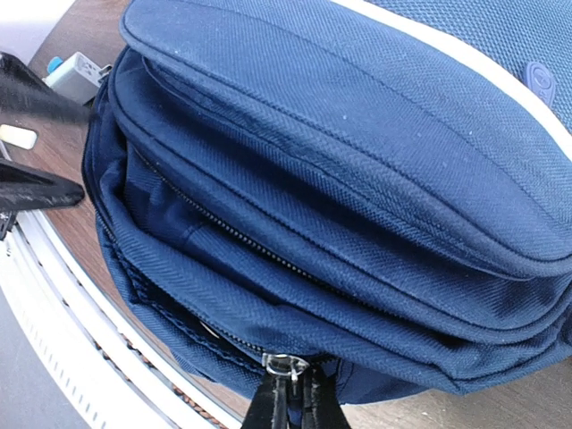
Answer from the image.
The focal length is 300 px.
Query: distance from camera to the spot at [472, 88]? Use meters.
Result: Roughly 0.07 meters.
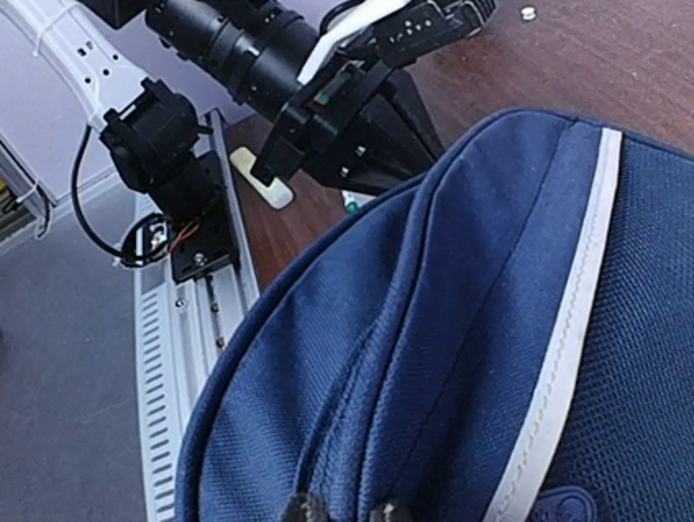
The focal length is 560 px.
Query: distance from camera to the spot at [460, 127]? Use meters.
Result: Roughly 0.52 meters.
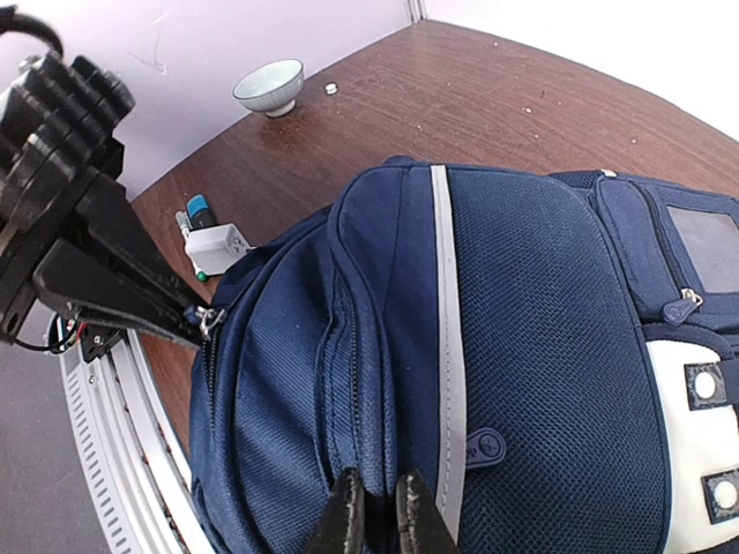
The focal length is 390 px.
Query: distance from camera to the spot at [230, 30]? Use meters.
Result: Roughly 0.52 meters.
